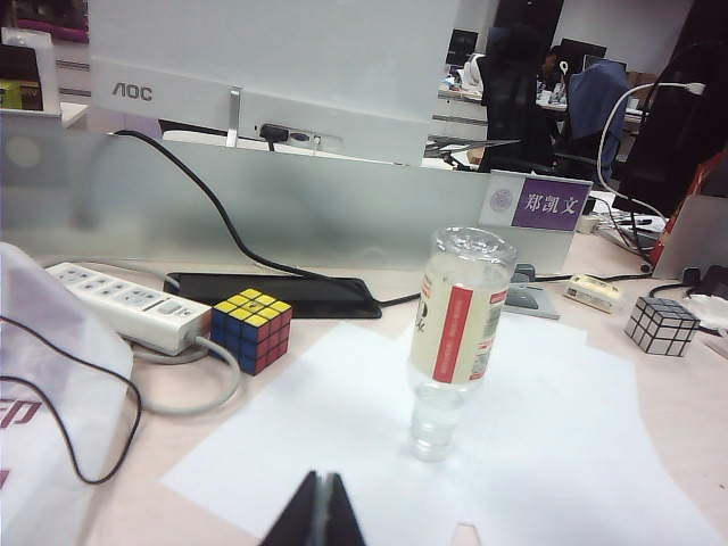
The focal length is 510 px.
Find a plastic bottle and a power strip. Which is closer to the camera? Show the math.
Plastic bottle: pixel (469, 272), depth ≈ 36.4 cm
Power strip: pixel (163, 321), depth ≈ 49.9 cm
Comparison: 36.4 < 49.9
Closer to the camera: plastic bottle
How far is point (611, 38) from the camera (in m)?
5.237
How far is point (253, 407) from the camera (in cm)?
47.5
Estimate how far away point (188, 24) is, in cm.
76.5
